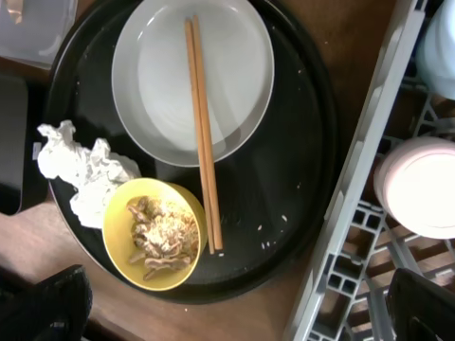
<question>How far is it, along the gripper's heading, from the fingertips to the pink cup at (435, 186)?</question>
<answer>About 8.8cm</answer>
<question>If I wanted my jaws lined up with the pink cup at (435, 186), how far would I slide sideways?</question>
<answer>11.7cm right</answer>
